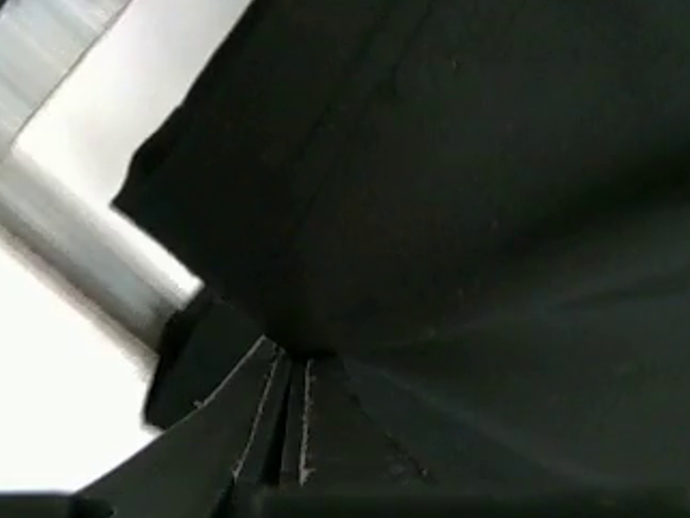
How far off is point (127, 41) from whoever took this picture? 22.4 centimetres.
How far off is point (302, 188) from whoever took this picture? 21.1 centimetres.
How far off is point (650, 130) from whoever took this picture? 20.2 centimetres.
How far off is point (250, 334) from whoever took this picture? 26.7 centimetres.
